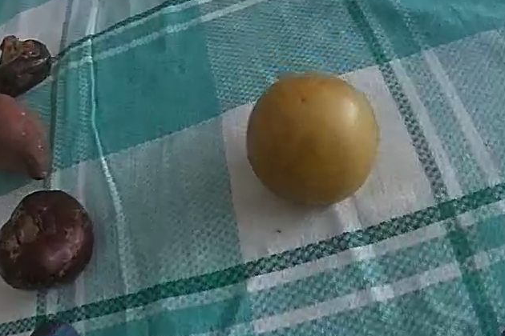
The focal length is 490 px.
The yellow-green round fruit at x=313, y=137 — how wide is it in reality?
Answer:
That'd be about 4.9 centimeters.
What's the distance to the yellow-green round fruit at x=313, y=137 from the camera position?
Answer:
The yellow-green round fruit at x=313, y=137 sits about 16.4 centimeters away.
